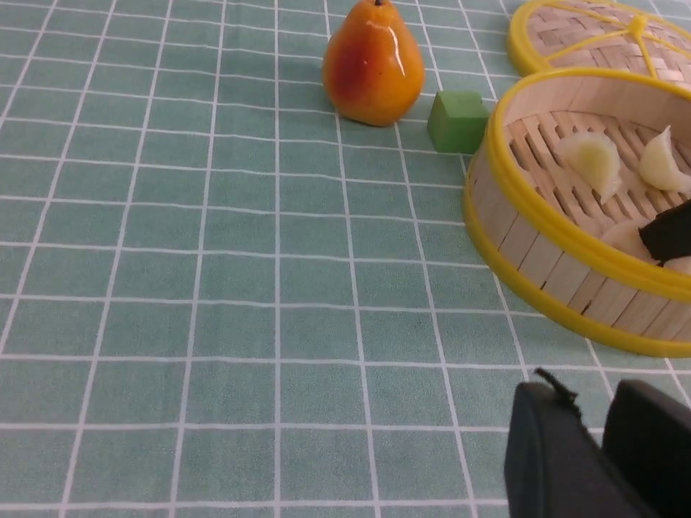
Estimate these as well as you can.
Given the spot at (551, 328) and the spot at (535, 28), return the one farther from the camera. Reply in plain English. That's the spot at (535, 28).
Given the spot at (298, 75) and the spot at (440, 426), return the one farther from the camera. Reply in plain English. That's the spot at (298, 75).
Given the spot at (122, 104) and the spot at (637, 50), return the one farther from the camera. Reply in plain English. That's the spot at (637, 50).
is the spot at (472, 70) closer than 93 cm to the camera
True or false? True
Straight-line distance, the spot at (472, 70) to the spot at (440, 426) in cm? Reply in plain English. Approximately 38.5 cm.
